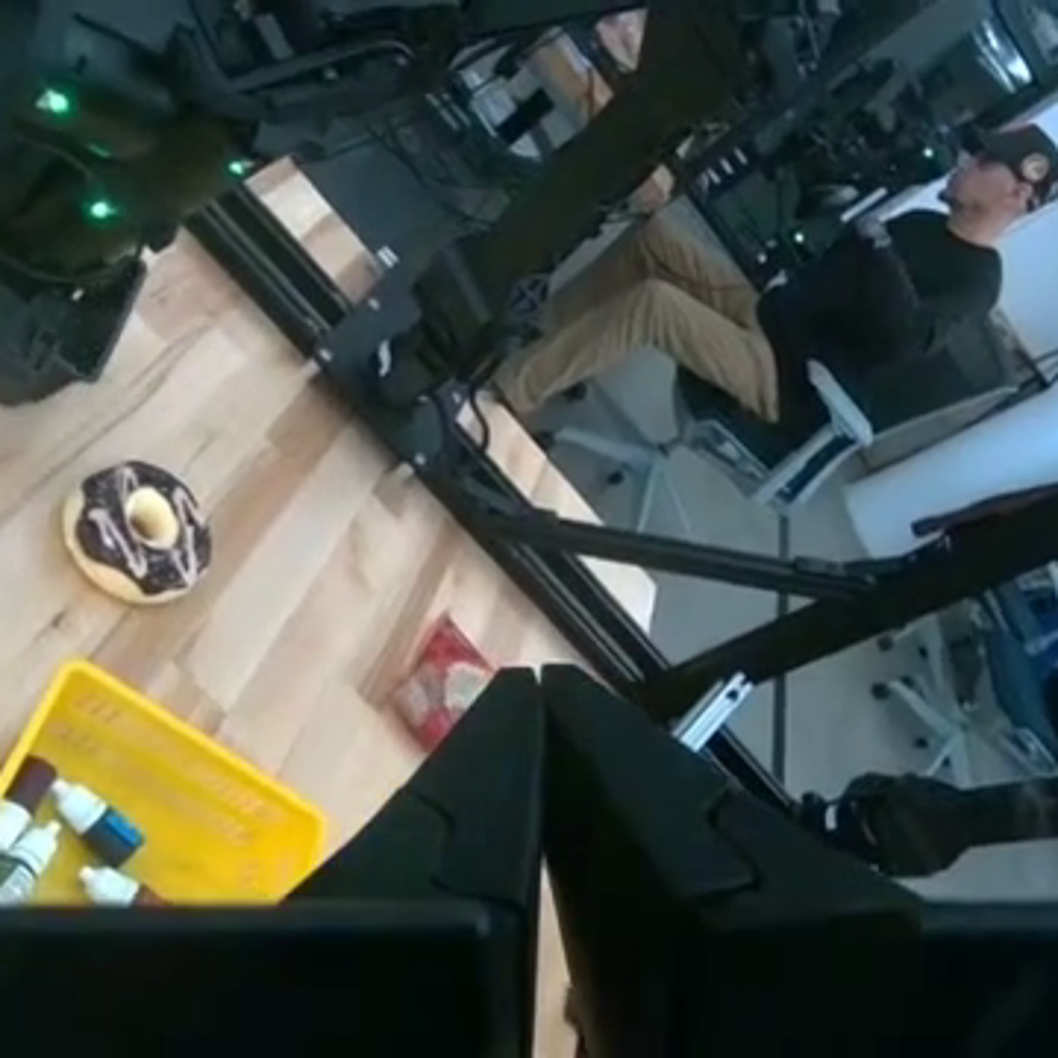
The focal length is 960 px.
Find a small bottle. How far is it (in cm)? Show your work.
Location: (104, 827)
Opposite edges: (57, 783), (132, 858)
Size in the image = √((132 − 57)² + (858 − 783)²) = 106 px
True size ≈ 4.9 cm
Distance from the camera = focal length × true size / size in the image = 960 × 4.9 / 106 = 44.4 cm
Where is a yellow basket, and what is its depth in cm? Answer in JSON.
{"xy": [233, 833], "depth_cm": 48.8}
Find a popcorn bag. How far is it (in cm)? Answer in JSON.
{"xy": [448, 677], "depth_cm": 66.4}
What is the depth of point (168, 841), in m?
0.471
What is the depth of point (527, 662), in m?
0.777
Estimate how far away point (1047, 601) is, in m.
4.047
